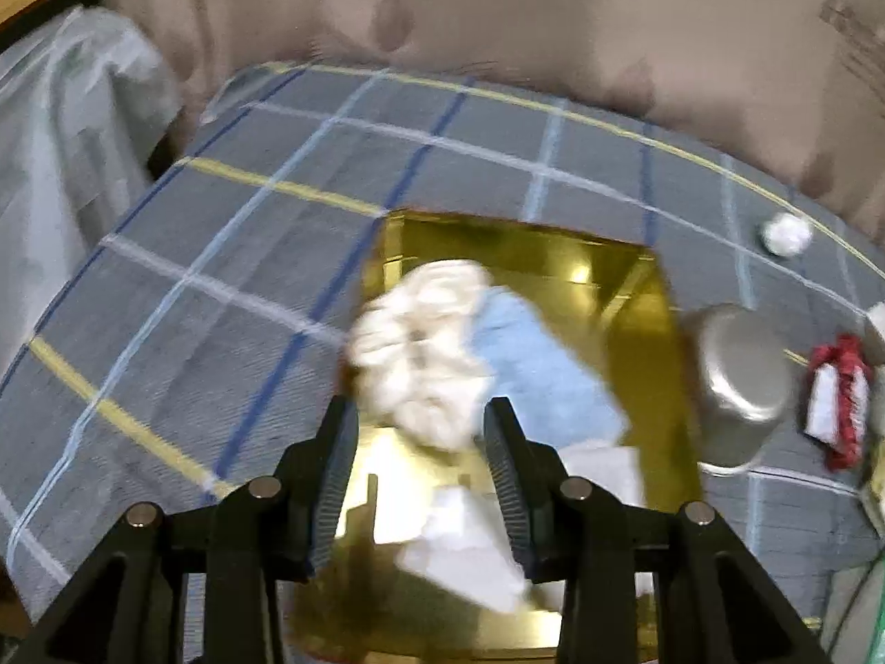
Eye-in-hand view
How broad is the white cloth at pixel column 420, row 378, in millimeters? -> approx. 56 mm
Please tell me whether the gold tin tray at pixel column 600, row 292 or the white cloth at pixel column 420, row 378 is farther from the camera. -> the gold tin tray
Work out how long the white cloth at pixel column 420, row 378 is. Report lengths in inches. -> approx. 3.4 in
